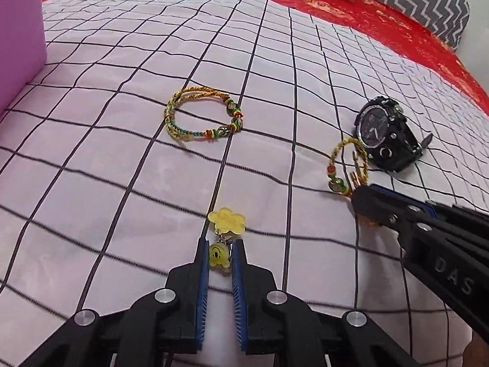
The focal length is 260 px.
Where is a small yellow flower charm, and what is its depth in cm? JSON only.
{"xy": [228, 222], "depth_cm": 13.7}
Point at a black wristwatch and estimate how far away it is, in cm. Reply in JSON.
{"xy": [383, 132], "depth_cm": 17.5}
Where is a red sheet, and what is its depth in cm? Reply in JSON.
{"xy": [383, 23], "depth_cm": 71.2}
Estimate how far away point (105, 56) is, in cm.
21.9
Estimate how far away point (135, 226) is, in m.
0.130
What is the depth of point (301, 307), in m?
0.071
